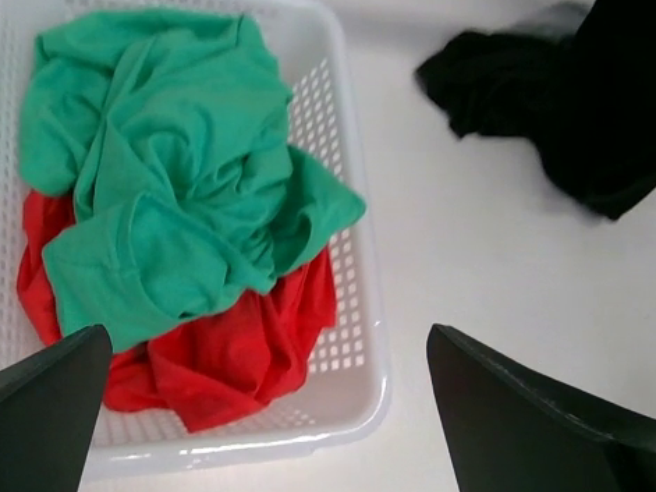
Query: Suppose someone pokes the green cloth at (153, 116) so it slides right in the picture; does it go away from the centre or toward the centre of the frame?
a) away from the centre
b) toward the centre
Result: b) toward the centre
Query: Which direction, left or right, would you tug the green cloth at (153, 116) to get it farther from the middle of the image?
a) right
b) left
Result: b) left
